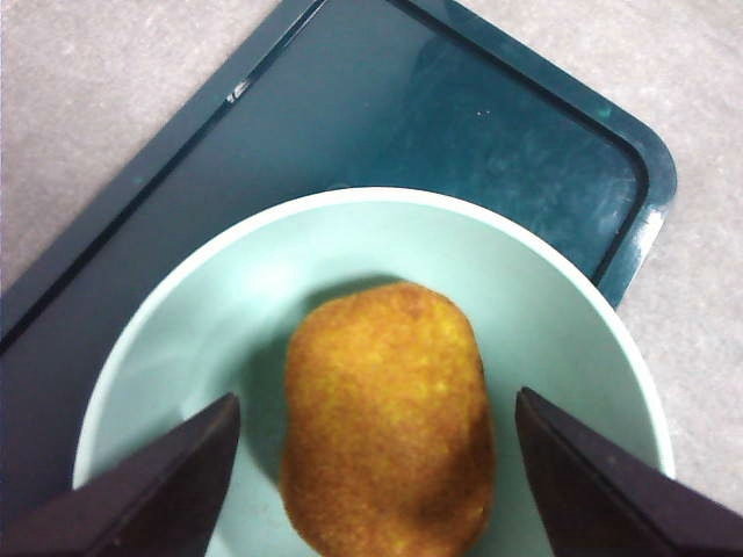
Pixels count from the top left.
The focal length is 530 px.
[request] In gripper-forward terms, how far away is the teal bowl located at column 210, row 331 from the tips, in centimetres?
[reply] 1.4 cm
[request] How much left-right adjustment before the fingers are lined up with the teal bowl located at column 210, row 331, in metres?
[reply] 0.043 m to the left
